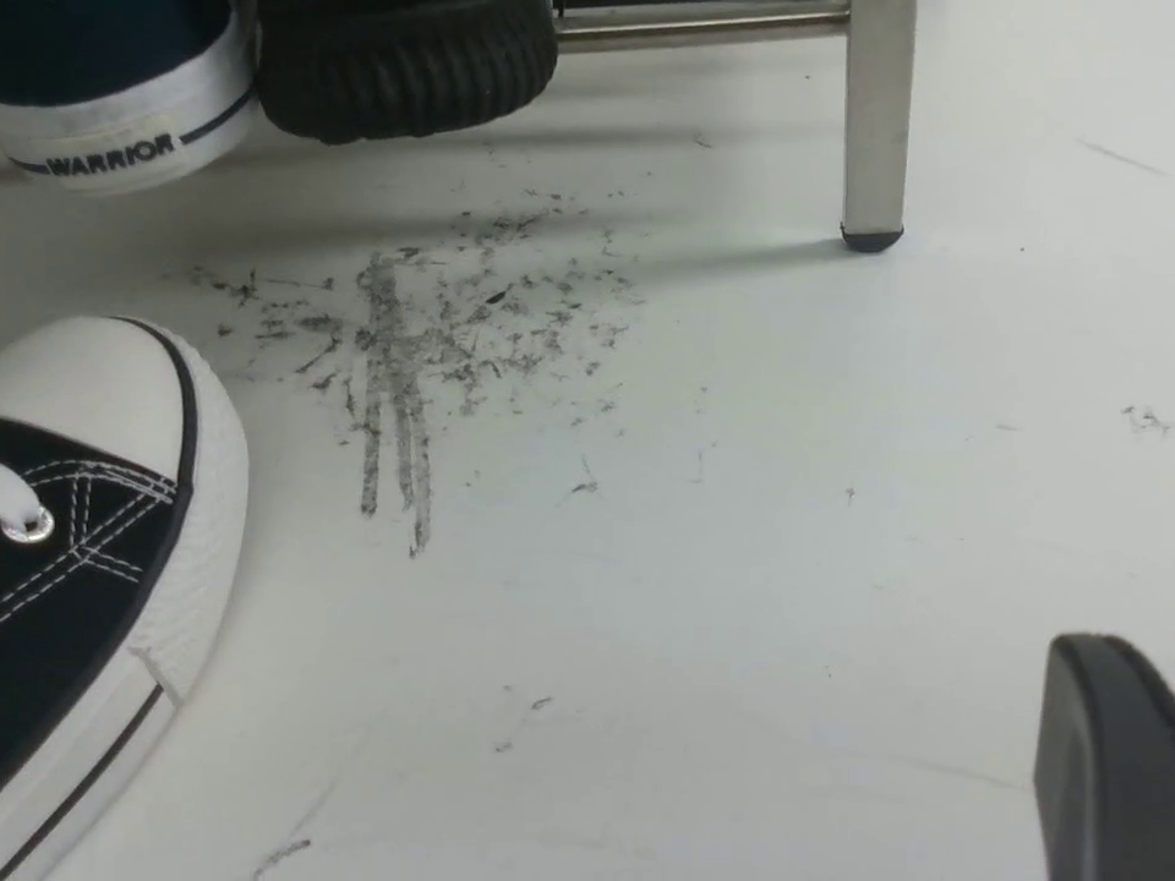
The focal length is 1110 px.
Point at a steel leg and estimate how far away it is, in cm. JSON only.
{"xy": [879, 75], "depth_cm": 34.9}
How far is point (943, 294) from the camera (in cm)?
37.0
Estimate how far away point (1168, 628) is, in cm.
26.8
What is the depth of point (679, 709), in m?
0.259
